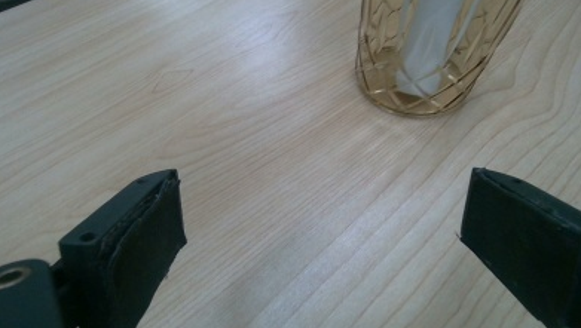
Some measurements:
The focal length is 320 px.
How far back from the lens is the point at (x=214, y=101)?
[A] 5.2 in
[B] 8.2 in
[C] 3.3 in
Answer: B
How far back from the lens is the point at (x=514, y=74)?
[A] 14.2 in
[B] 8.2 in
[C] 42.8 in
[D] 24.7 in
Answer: B
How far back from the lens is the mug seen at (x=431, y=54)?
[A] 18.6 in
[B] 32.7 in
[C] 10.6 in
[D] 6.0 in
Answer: D
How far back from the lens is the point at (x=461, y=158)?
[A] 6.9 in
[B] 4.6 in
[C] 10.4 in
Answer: A
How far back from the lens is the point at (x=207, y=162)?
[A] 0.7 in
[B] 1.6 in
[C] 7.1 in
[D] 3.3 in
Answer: C
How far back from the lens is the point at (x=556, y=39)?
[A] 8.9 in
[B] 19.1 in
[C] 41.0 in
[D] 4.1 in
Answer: A
